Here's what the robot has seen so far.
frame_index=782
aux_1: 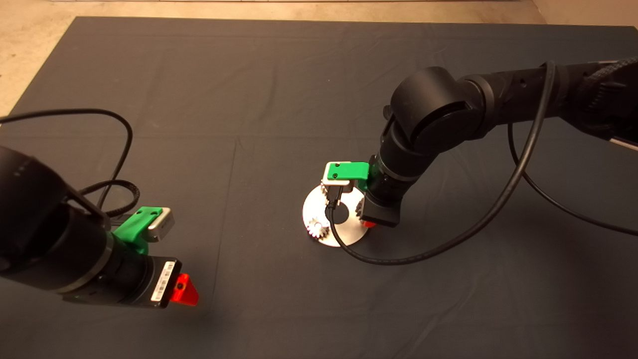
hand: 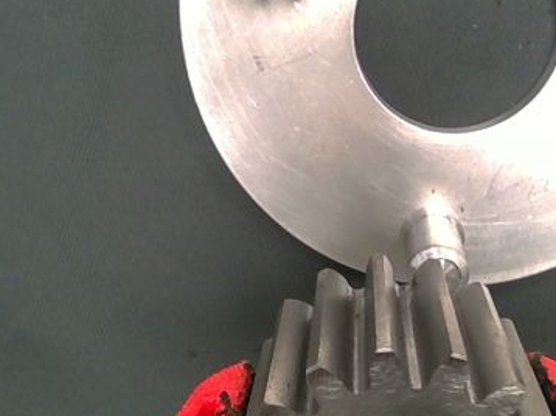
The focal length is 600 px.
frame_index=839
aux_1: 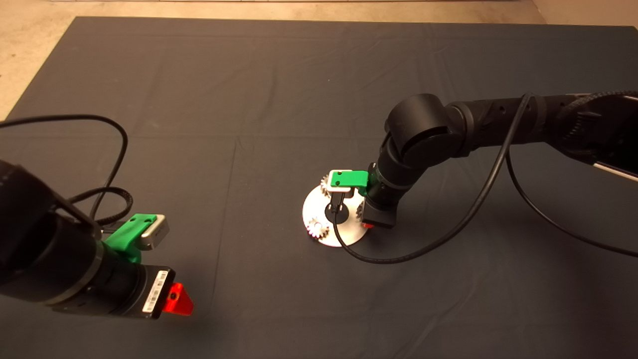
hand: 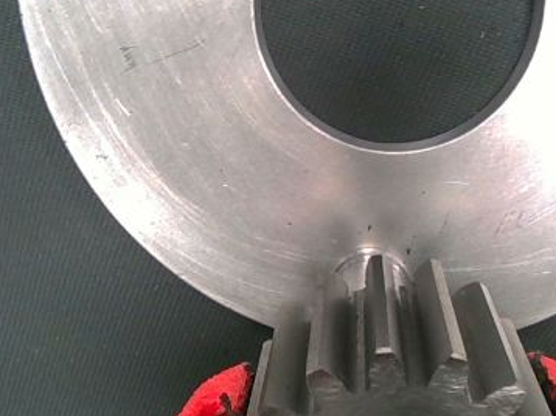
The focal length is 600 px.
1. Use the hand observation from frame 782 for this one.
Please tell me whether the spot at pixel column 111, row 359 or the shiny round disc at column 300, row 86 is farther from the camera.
The spot at pixel column 111, row 359.
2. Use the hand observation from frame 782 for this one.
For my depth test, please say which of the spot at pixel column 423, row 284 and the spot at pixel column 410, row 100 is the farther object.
The spot at pixel column 410, row 100.
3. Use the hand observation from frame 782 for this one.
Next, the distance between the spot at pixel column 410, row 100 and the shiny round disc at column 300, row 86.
~0.028 m.
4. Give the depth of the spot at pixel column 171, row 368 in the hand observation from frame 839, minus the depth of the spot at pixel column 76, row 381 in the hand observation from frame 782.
-0.062 m.
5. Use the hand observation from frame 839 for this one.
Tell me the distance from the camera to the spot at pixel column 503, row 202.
~0.112 m.
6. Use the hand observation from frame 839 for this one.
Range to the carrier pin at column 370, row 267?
~0.088 m.
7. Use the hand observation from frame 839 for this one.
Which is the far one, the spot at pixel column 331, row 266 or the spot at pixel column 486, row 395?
The spot at pixel column 331, row 266.
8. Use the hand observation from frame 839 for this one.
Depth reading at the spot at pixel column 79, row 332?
~0.142 m.
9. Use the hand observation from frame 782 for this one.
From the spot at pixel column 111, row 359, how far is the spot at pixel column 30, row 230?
~0.048 m.
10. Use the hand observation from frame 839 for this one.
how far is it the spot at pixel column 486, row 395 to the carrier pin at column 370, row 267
~0.026 m.
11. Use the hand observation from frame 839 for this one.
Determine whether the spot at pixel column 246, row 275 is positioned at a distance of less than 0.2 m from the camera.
Yes.
